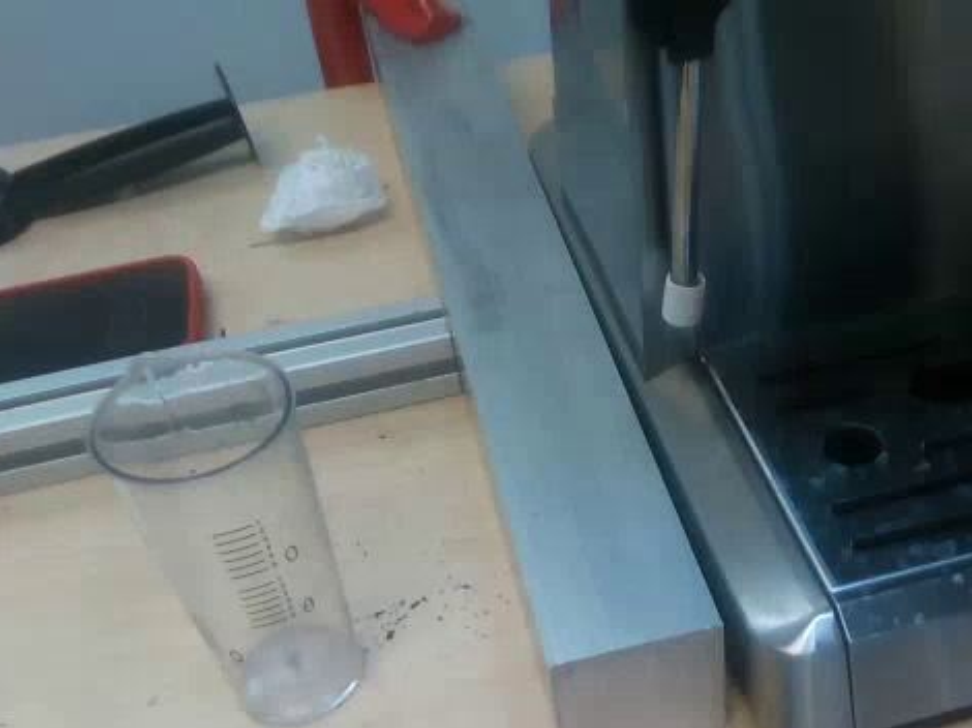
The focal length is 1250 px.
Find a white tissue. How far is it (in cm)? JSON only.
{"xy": [327, 191], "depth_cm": 57.7}
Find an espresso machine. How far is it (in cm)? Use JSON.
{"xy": [925, 259], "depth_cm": 42.2}
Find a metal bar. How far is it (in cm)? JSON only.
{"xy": [625, 621], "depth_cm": 35.1}
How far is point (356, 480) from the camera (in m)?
0.473
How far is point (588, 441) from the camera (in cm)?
40.1
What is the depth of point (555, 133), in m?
0.523
